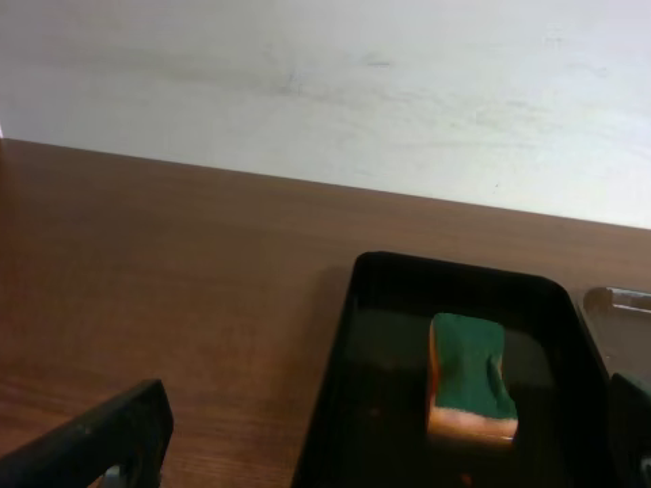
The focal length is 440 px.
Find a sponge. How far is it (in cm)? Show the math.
Position in the image: (472, 407)
Edge pixels: (429, 378), (501, 379)
Span in pixels = sqrt((501 - 429)^2 + (379 - 378)^2) = 72 px
Physical span ≈ 4.9 cm
Distance from the camera = focal length * physical span / span in pixels = 440 * 4.9 / 72 = 29.9 cm
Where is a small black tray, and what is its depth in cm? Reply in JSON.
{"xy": [369, 449], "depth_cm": 27.4}
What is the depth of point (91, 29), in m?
0.564
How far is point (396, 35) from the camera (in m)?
0.546
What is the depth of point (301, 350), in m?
0.342
